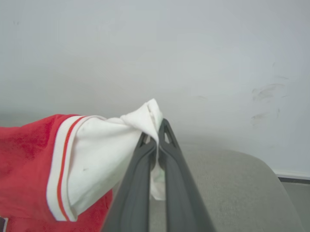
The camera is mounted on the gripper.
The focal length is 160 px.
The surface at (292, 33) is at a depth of 36.5 cm.
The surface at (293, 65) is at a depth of 41.0 cm.
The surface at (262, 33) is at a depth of 37.4 cm.
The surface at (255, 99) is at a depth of 48.2 cm.
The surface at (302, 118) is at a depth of 50.6 cm.
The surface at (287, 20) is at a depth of 35.3 cm.
